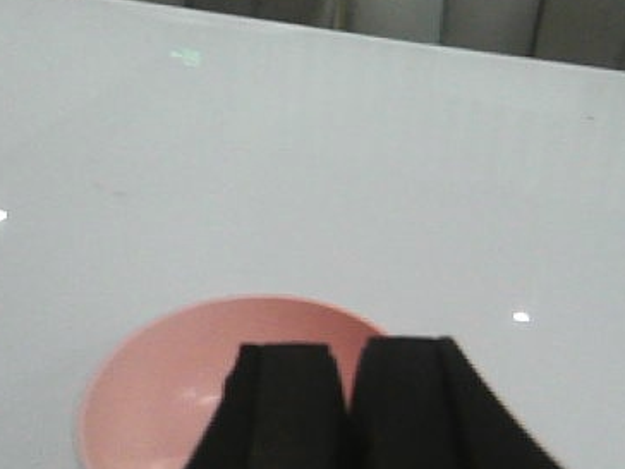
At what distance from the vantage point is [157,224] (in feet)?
1.786

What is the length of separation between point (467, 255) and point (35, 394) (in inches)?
10.45

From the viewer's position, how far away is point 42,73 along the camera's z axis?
0.752 m

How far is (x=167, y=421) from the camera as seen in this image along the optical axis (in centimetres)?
36.6

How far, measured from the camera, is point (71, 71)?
75.9cm

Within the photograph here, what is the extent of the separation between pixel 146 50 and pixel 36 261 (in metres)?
0.365

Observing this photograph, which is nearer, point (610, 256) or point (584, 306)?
point (584, 306)

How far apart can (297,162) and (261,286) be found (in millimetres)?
159

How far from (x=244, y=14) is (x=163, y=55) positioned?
1.309 feet

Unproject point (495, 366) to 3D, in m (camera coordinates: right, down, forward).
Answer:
(0.096, 0.069, 0.444)

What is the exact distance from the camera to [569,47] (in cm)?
107.5

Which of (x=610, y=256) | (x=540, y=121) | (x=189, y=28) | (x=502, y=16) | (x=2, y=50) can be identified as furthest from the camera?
(x=502, y=16)

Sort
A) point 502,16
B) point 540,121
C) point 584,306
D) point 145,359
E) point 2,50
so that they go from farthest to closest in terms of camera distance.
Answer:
1. point 502,16
2. point 2,50
3. point 540,121
4. point 584,306
5. point 145,359

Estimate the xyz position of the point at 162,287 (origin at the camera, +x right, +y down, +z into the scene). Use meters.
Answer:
(-0.086, 0.030, 0.487)

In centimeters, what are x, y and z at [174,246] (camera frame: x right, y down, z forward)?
(-8.5, 0.7, 52.4)

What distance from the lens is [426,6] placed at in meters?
1.085

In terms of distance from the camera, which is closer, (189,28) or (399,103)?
(399,103)

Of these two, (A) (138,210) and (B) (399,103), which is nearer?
(A) (138,210)

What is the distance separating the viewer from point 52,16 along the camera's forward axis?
2.889 feet

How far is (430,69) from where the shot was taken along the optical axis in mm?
803

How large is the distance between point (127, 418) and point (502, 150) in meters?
0.403

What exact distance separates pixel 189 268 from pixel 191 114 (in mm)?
224

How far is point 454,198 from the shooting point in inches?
23.23
